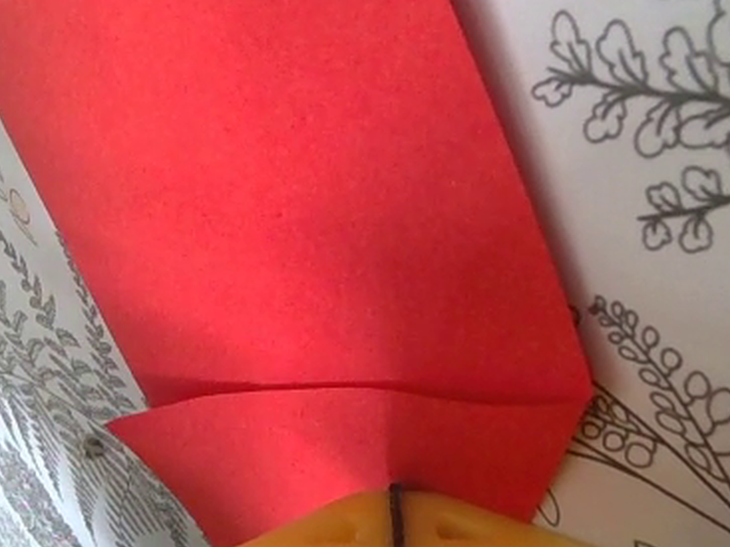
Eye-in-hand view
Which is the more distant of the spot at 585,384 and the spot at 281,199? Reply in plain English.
Of the pair the spot at 585,384 and the spot at 281,199, the one farther out is the spot at 281,199.

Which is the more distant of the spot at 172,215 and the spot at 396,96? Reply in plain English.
Of the pair the spot at 172,215 and the spot at 396,96, the one farther out is the spot at 172,215.

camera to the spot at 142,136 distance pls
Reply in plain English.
The estimated depth of the spot at 142,136 from the camera is 10.5 centimetres.

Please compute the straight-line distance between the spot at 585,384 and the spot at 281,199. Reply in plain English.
The vector from the spot at 585,384 to the spot at 281,199 has a length of 3.9 centimetres.

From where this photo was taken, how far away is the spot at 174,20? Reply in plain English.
The camera's distance to the spot at 174,20 comes out to 8.8 centimetres.

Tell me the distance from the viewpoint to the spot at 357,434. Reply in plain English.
The camera is separated from the spot at 357,434 by 9.4 centimetres.

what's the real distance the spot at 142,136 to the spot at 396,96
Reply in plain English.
Taking depth into account, the spot at 142,136 and the spot at 396,96 are 4.9 centimetres apart.

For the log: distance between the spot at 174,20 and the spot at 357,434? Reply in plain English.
Taking depth into account, the spot at 174,20 and the spot at 357,434 are 5.3 centimetres apart.

